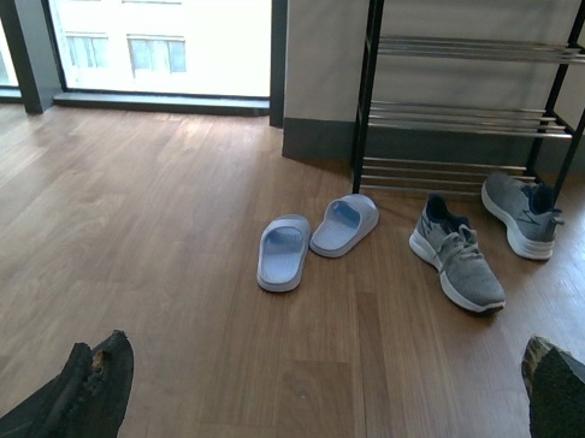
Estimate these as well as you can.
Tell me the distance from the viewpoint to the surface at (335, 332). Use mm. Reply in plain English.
807 mm from the camera.
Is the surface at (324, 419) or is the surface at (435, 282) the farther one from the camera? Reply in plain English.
Probably the surface at (435, 282).
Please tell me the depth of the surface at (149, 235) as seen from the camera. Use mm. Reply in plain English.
It's roughly 1071 mm from the lens.
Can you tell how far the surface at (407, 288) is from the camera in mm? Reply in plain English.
The surface at (407, 288) sits about 921 mm away.
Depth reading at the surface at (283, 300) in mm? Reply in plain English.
876 mm or so.
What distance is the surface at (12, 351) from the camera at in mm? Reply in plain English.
Close to 744 mm.
